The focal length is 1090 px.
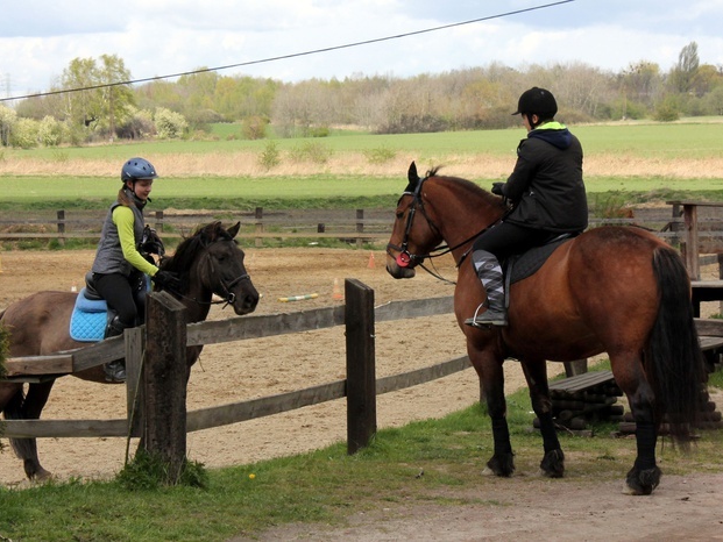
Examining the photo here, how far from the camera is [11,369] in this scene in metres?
7.35

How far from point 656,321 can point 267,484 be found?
2832 millimetres

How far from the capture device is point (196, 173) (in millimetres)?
70398

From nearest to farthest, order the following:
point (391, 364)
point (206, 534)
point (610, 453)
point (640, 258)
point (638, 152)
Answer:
point (206, 534), point (640, 258), point (610, 453), point (391, 364), point (638, 152)

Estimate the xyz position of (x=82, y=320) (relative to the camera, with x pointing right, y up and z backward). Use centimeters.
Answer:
(-237, -42, -929)

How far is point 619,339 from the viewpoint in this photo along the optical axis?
727cm

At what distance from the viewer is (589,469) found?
27.1ft

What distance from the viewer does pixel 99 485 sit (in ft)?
22.9

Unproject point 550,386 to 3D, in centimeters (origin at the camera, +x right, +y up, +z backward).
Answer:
(173, -107, -1002)

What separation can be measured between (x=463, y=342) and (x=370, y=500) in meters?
9.03

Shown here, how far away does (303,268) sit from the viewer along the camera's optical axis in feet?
86.9

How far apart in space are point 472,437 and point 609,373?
1.64 meters

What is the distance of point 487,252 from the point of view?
7.96 m

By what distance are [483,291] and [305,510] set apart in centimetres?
227

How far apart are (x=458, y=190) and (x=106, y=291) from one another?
303 cm

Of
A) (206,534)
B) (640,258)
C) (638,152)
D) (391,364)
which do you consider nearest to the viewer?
(206,534)

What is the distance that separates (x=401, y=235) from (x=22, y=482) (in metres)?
3.70

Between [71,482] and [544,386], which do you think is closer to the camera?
[71,482]

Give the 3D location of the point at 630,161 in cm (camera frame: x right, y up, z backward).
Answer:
(1543, 631, -6249)

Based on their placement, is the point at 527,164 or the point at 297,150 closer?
the point at 527,164

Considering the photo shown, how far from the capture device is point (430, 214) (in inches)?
350

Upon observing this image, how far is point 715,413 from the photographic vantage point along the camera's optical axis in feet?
30.9

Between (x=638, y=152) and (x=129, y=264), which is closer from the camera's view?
(x=129, y=264)
